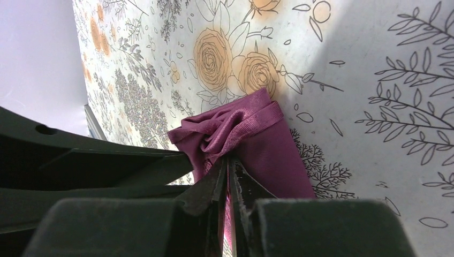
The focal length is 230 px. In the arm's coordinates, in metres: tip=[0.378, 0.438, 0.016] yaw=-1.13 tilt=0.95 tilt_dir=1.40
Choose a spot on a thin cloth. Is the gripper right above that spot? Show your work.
Thin cloth: pixel (241, 128)
Spot straight below the gripper: (227, 159)
Offset right in the image ≈ 0.022 m
Offset up in the image ≈ 0.030 m
Image right, in the arm's axes = (cos(yaw), sin(yaw)) = (cos(-1.13), sin(-1.13)) = (0.427, -0.904)
Image up, in the arm's axes = (-sin(yaw), cos(yaw)) = (0.904, 0.427)
Move = offset right * image right + offset up * image up = 0.022 * (0.427, -0.904) + 0.030 * (0.904, 0.427) = (0.037, -0.007) m
New position = tip + move = (0.378, 0.438) + (0.037, -0.007) = (0.415, 0.431) m
Distance to move = sqrt(0.037^2 + (-0.007)^2) = 0.038 m
Lined up (within 0.02 m)? 0.038 >= 0.02, so no
